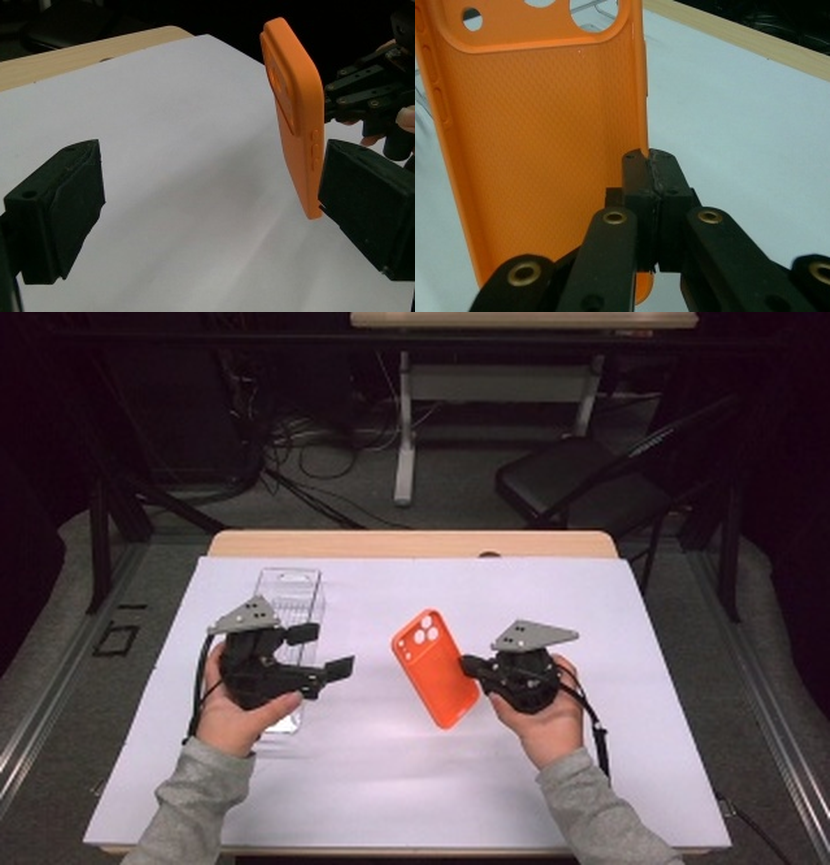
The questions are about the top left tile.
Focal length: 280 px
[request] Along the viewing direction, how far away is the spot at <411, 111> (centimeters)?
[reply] Around 21.4cm.
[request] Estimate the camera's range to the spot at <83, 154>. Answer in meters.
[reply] About 0.091m from the camera.
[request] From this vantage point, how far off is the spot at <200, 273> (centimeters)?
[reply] About 24.9cm from the camera.
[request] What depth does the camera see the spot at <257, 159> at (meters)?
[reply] It's roughly 0.380m from the lens.
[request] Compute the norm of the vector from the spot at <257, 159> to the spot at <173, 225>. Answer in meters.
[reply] They're about 0.159m apart.
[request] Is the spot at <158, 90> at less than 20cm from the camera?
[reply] No
